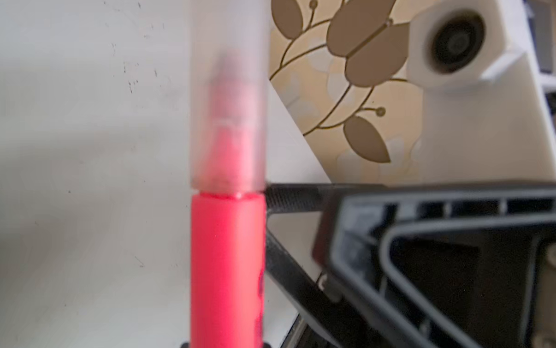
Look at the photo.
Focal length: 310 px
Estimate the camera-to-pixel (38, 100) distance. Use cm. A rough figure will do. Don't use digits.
Twenty-four centimetres
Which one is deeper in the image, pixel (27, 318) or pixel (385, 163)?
Pixel (385, 163)
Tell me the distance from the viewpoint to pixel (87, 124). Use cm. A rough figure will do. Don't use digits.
Twenty-six centimetres
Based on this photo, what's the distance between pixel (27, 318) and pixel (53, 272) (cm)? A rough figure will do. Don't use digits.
Three centimetres
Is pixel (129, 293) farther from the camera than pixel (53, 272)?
Yes
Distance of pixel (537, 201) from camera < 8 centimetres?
No
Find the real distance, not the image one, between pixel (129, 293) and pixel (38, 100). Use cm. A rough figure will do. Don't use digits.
Seventeen centimetres
